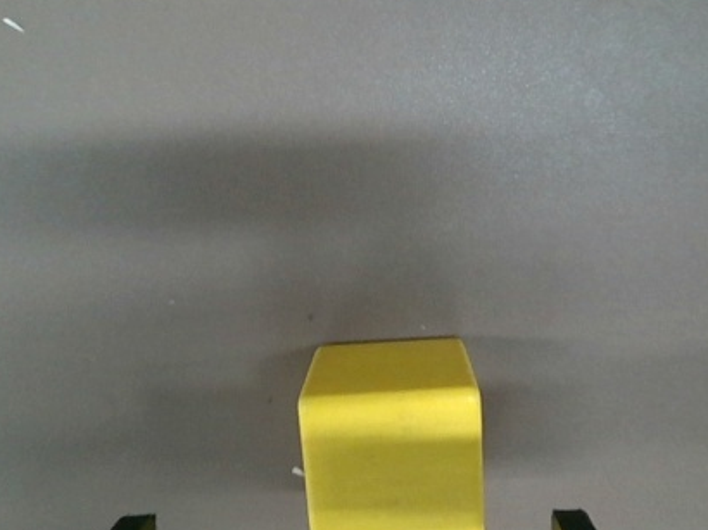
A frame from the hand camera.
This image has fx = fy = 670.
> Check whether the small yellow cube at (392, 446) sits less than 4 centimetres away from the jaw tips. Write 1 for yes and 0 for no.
1
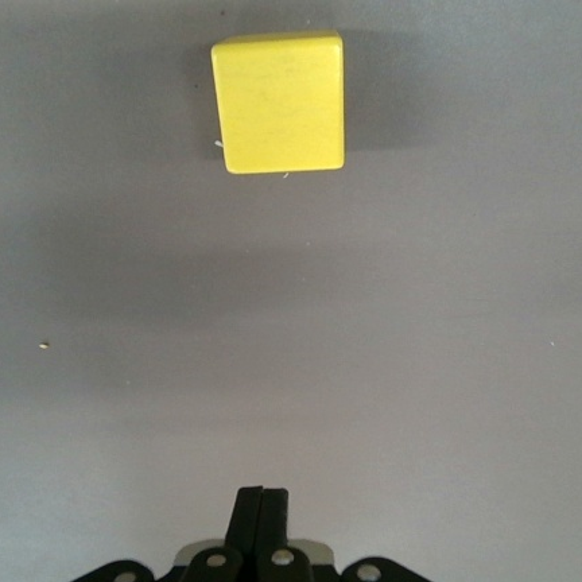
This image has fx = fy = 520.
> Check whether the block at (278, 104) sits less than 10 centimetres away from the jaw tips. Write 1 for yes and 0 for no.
0
